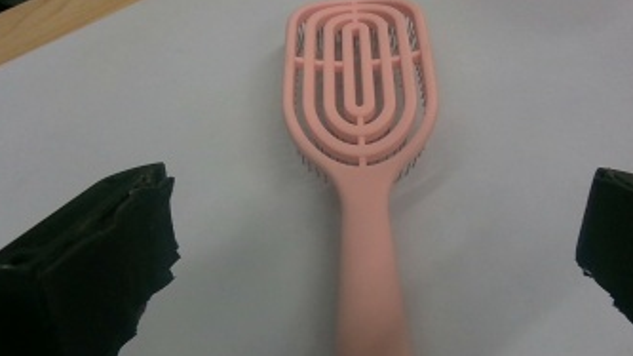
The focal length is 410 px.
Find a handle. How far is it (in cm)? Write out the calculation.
Location: (373, 349)
Endpoints: (339, 290), (400, 290)
Apparent size = 400 − 339 = 61 px
Physical size ≈ 2.3 cm
Depth = focal length × physical size ÷ apparent size = 410 × 2.3 ÷ 61 = 15.5 cm
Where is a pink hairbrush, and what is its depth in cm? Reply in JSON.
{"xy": [360, 86], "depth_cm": 20.3}
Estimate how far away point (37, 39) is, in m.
0.32
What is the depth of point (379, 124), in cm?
18.8
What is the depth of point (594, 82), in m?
0.23
